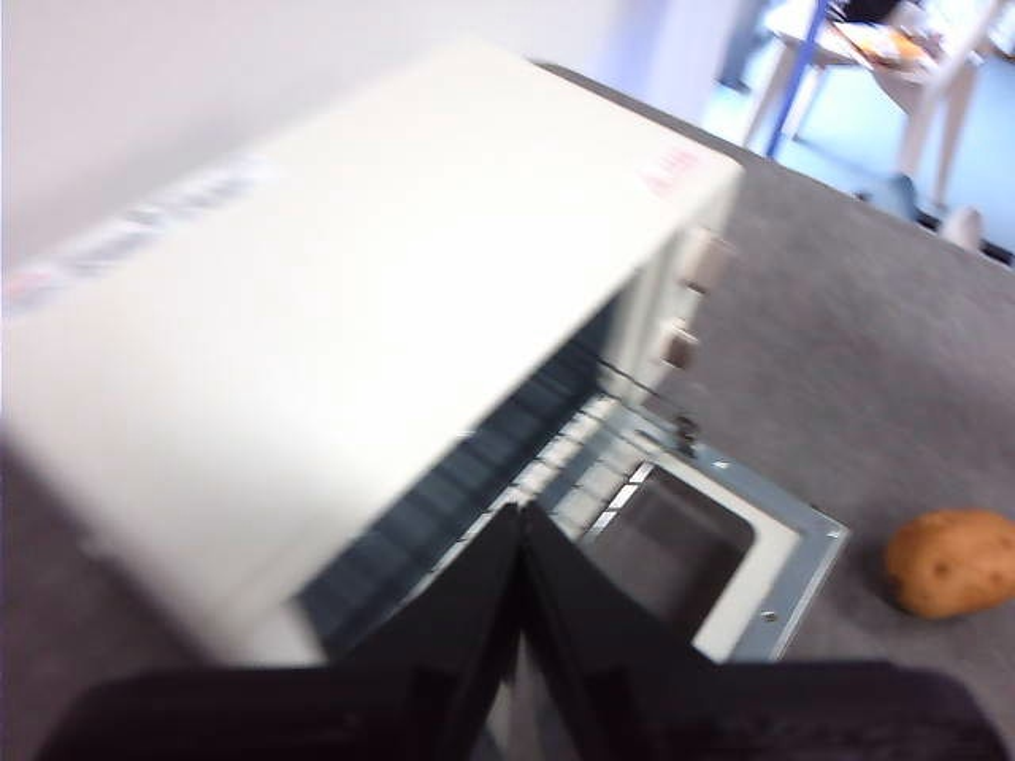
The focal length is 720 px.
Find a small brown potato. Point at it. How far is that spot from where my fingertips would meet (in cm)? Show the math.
Where the fingertips would meet: at (525, 554), depth ≈ 12.3 cm
Small brown potato: at (949, 562), depth ≈ 43.1 cm
Ahead = object depth - fingertip depth = 43.1 - 12.3 = 30.8 cm
Right of the fingertips ≈ 25.5 cm
Down from the fingertips ≈ 7.8 cm
Distance = √(ahead² + right² + down²) = √(30.8² + 25.5² + 7.8²) = 40.7 cm
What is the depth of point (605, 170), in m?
0.394
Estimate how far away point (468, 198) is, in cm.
37.0
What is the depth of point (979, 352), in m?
0.614
